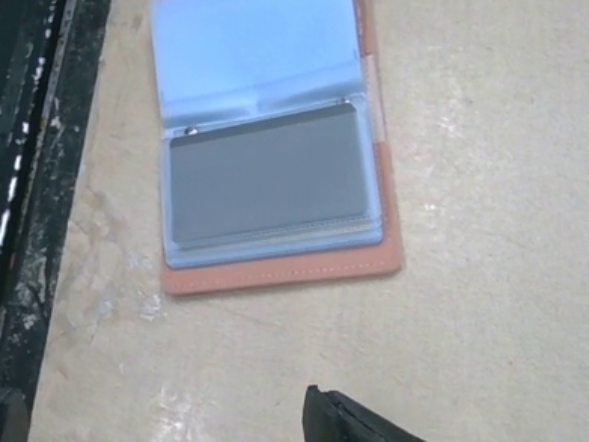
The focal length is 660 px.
So how far away from us is the spot at (x=440, y=397) in this picture? [metres]
Answer:
I'd estimate 0.267 meters.
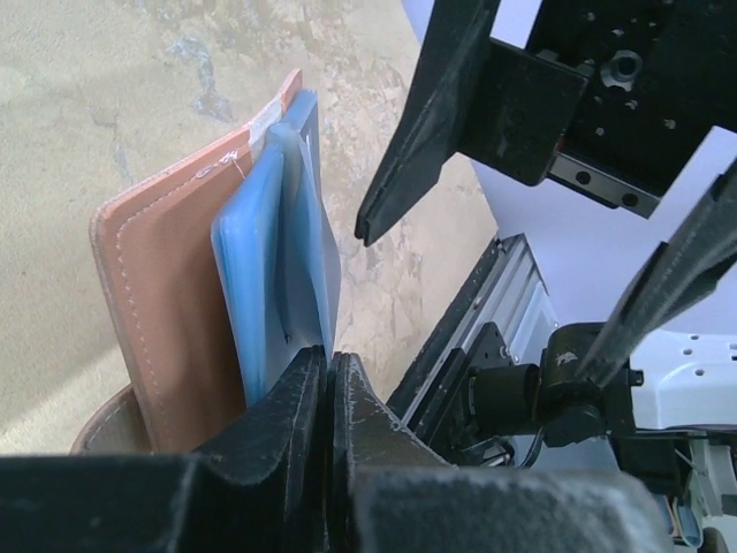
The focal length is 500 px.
So how far away from us is the spot at (x=361, y=136) in this picture? [metres]
Answer:
I'd estimate 0.443 meters.
